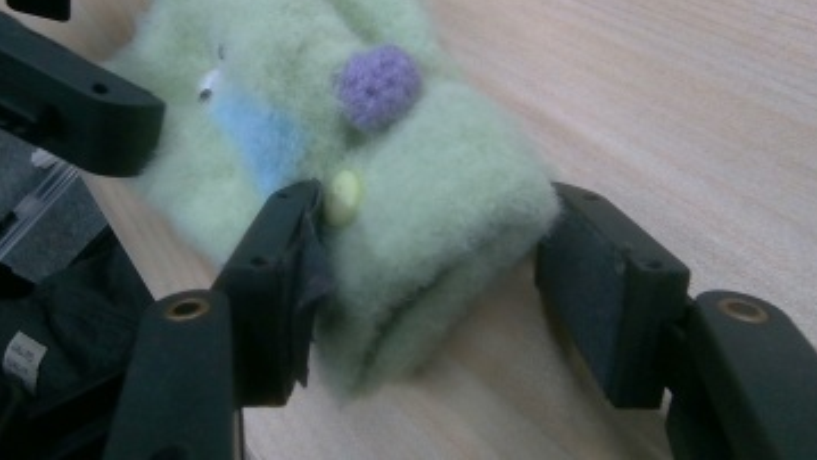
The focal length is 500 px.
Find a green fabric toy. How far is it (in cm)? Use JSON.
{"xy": [301, 74], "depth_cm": 11.1}
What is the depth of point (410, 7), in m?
0.122
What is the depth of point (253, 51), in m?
0.115
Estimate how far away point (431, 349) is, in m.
0.110
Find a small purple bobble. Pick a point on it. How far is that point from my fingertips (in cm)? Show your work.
Where the fingertips would meet: at (424, 215), depth ≈ 11.2 cm
Small purple bobble: at (378, 83), depth ≈ 8.9 cm
Forward = object depth - fingertip depth = 8.9 - 11.2 = -2.3 cm
Right of the fingertips ≈ -1.0 cm
Down from the fingertips ≈ -2.5 cm
Straight-line distance = √(forward² + right² + down²) = √((-2.3)² + (-1.0)² + (-2.5)²) = 3.5 cm
